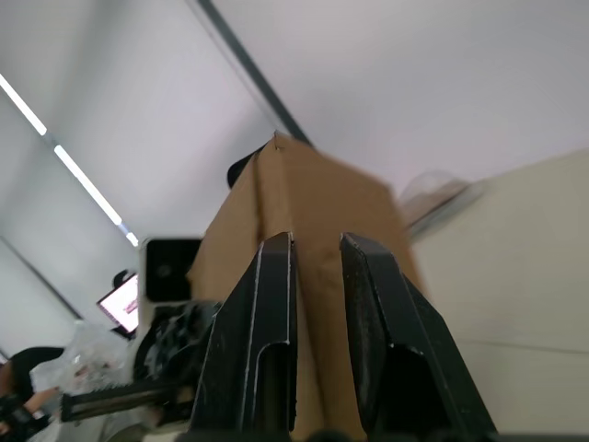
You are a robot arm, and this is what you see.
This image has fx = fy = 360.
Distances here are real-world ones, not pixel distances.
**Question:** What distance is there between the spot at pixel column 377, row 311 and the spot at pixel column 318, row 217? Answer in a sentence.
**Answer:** Taking depth into account, the spot at pixel column 377, row 311 and the spot at pixel column 318, row 217 are 0.050 meters apart.

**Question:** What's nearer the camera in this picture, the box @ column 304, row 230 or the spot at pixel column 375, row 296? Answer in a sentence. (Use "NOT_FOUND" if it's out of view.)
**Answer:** Comparing how far the box @ column 304, row 230 and the spot at pixel column 375, row 296 are from the camera, the nearer is the spot at pixel column 375, row 296.

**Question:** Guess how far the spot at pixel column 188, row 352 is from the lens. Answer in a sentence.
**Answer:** The spot at pixel column 188, row 352 appears at a camera distance of 0.130 meters.

